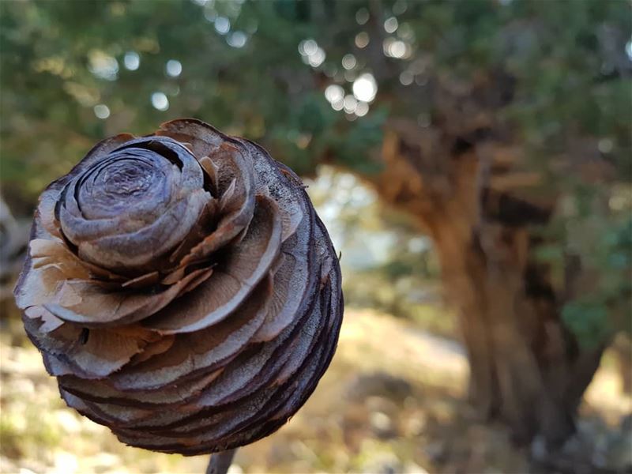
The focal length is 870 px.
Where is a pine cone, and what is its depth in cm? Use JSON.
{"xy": [181, 290], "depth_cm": 15.4}
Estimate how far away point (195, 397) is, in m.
0.155
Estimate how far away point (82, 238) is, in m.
0.154
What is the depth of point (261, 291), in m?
0.156
